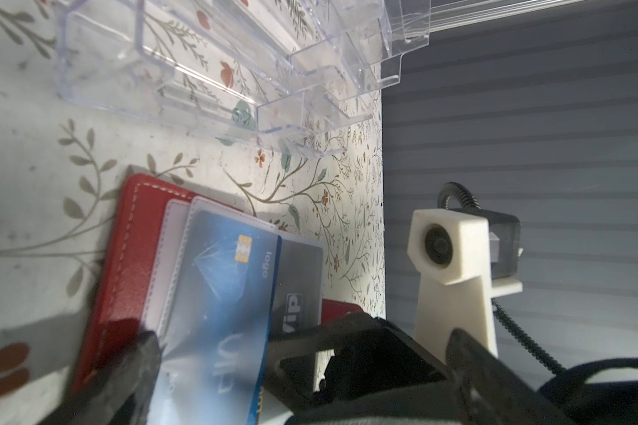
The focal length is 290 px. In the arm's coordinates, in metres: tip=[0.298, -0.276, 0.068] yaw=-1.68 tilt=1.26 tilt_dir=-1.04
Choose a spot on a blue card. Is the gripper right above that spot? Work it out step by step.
Blue card: at (218, 293)
Going straight down, the gripper lands at: (209, 329)
Error right in the image ~ 0.004 m
Error up in the image ~ 0.011 m
Image right, in the arm's axes = (cos(yaw), sin(yaw)) = (cos(-1.68), sin(-1.68)) = (-0.109, -0.994)
Image up, in the arm's axes = (-sin(yaw), cos(yaw)) = (0.994, -0.109)
Move = error right * image right + error up * image up = 0.004 * (-0.109, -0.994) + 0.011 * (0.994, -0.109) = (0.010, -0.005) m
Goal = tip + move = (0.298, -0.276) + (0.010, -0.005) = (0.308, -0.281) m
Distance to move = sqrt(0.010**2 + (-0.005)**2) = 0.011 m
Lined up (within 0.02 m)? 0.011 < 0.02, so yes
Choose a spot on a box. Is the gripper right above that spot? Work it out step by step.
Box: at (96, 51)
Going straight down, the gripper lands at: (209, 329)
Error right in the image ~ -0.041 m
Error up in the image ~ 0.085 m
Image right, in the arm's axes = (cos(yaw), sin(yaw)) = (cos(-1.68), sin(-1.68)) = (-0.109, -0.994)
Image up, in the arm's axes = (-sin(yaw), cos(yaw)) = (0.994, -0.109)
Move = error right * image right + error up * image up = -0.041 * (-0.109, -0.994) + 0.085 * (0.994, -0.109) = (0.089, 0.031) m
Goal = tip + move = (0.298, -0.276) + (0.089, 0.031) = (0.387, -0.245) m
Distance to move = sqrt(0.089**2 + 0.031**2) = 0.094 m
Lined up (within 0.02 m)? 0.094 >= 0.02, so no
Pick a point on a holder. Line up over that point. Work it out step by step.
Holder: at (123, 244)
Going straight down, the gripper lands at: (209, 329)
Error right in the image ~ -0.032 m
Error up in the image ~ 0.031 m
Image right, in the arm's axes = (cos(yaw), sin(yaw)) = (cos(-1.68), sin(-1.68)) = (-0.109, -0.994)
Image up, in the arm's axes = (-sin(yaw), cos(yaw)) = (0.994, -0.109)
Move = error right * image right + error up * image up = -0.032 * (-0.109, -0.994) + 0.031 * (0.994, -0.109) = (0.034, 0.028) m
Goal = tip + move = (0.298, -0.276) + (0.034, 0.028) = (0.332, -0.248) m
Distance to move = sqrt(0.034**2 + 0.028**2) = 0.044 m
Lined up before moving (within 0.02 m)? 0.044 >= 0.02, so no
